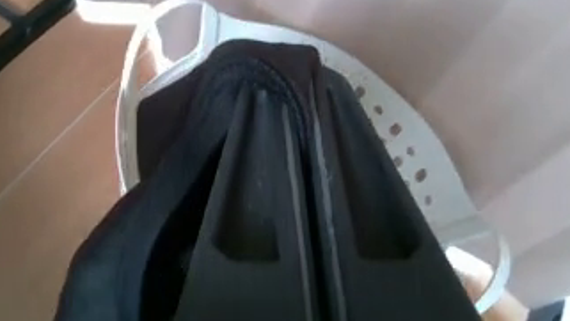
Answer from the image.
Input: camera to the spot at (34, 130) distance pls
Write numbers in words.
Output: Thirty-six inches.
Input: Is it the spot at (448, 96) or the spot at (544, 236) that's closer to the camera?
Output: The spot at (448, 96).
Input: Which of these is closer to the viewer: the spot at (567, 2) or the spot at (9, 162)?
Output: The spot at (567, 2).
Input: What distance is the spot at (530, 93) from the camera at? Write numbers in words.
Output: Twenty-eight inches.
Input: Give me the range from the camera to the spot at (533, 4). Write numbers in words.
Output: Twenty-four inches.
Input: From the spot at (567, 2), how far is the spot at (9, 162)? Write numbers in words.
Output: Thirty-one inches.
